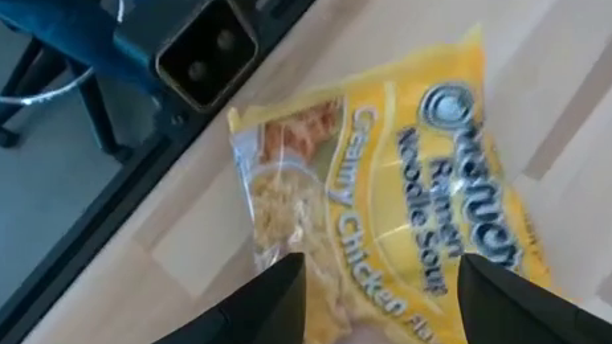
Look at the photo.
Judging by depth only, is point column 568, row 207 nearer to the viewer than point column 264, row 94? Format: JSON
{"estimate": true}
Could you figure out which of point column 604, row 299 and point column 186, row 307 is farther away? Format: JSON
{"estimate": "point column 186, row 307"}
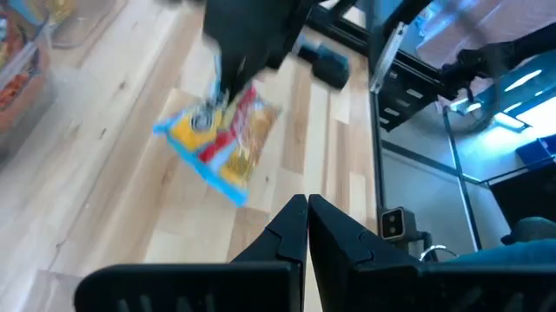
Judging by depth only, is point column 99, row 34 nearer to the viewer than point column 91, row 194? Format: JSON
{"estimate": false}
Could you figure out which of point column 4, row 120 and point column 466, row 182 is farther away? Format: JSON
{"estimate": "point column 466, row 182"}
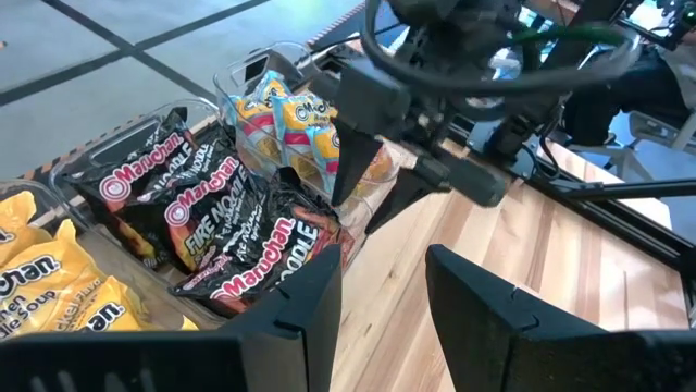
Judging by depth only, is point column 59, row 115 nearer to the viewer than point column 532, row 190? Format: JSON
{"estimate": false}
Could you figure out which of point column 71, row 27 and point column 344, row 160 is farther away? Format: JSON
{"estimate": "point column 71, row 27"}
